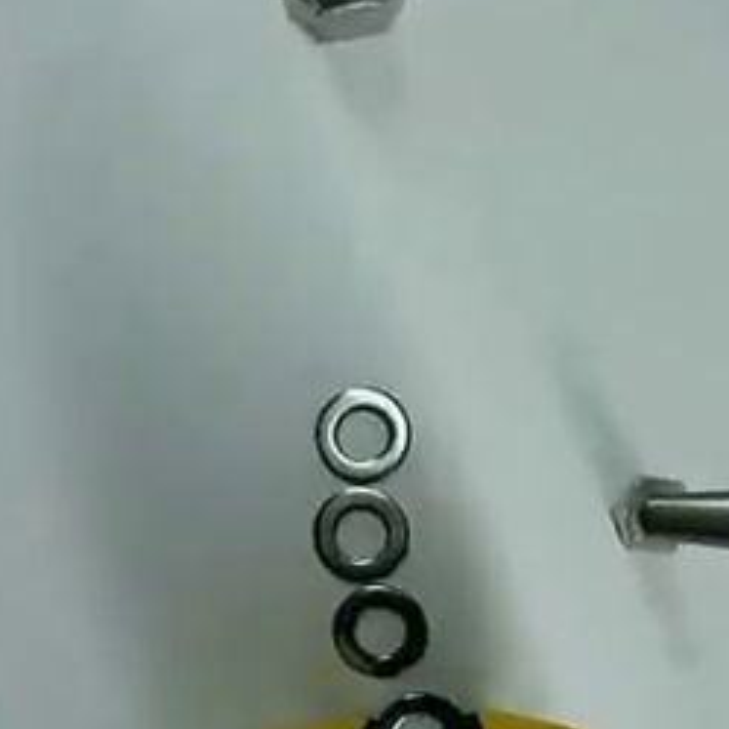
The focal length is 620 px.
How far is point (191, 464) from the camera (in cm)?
12.9
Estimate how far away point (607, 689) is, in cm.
12.5
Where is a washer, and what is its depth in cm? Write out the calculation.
Location: (364, 399)
Endpoints: (363, 387), (363, 481)
Apparent size = 481 - 387 = 94 px
True size: about 2.0 cm
Distance from the camera = focal length * true size / apparent size = 620 * 2.0 / 94 = 13.2 cm
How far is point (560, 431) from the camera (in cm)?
12.9
